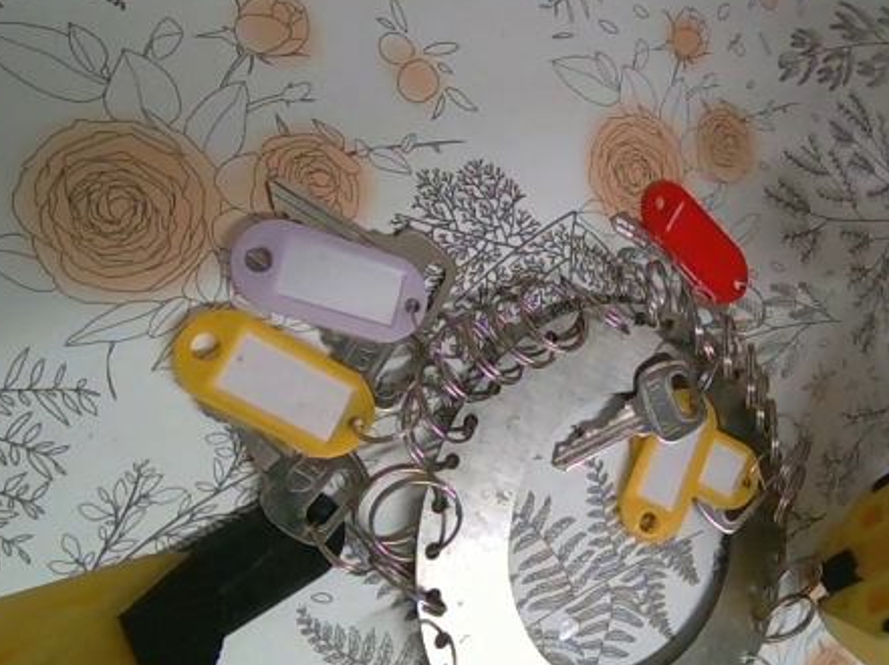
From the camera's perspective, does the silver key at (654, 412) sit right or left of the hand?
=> right
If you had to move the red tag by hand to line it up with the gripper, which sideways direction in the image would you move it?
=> left
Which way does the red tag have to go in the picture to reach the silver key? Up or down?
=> down
